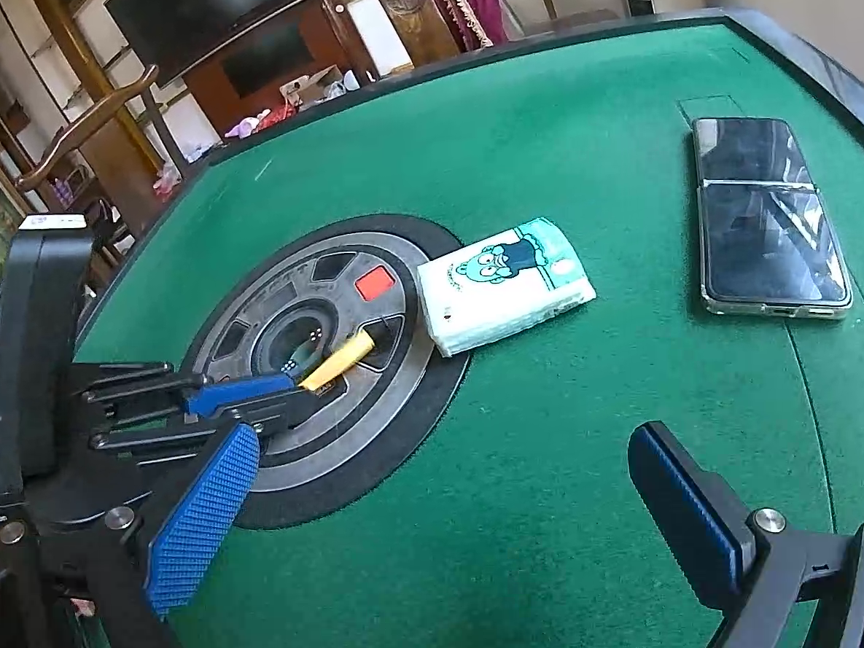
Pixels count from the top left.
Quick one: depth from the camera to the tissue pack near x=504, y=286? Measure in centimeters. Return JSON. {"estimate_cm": 20.5}
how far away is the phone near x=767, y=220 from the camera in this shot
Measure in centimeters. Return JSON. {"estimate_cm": 18.3}
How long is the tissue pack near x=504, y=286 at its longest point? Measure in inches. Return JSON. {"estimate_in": 3.0}
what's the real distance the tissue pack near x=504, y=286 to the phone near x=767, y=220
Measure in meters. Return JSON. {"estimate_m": 0.143}
